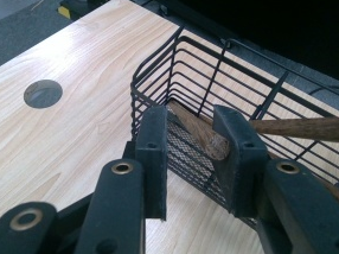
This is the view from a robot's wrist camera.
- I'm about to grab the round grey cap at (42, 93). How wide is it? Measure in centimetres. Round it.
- roughly 5 centimetres
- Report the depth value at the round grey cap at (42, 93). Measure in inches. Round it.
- roughly 14 inches
